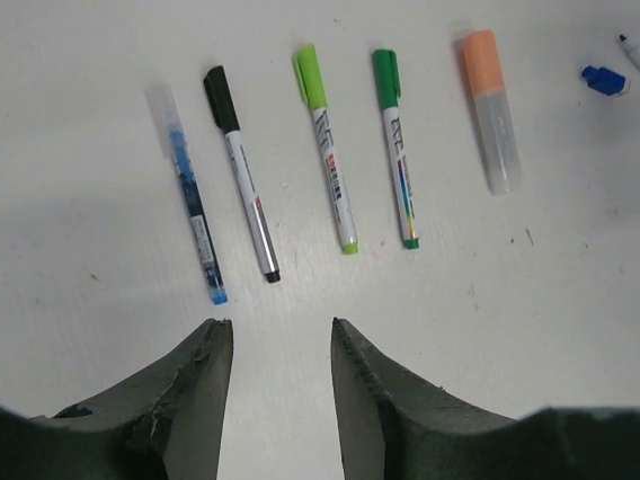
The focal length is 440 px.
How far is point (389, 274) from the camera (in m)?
0.317
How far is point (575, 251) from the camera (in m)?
0.356
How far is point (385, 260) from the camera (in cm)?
31.6
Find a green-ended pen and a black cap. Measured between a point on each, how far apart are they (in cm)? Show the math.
Green-ended pen: at (383, 56), depth ≈ 30.0 cm
Black cap: at (215, 81), depth ≈ 27.5 cm
Gap in the image plane ≈ 11.5 cm
Depth gap = 30.0 - 27.5 = 2.5 cm
Total distance = √(gap in the image plane² + depth gap²) = √(11.5² + 2.5²) = 11.8 cm
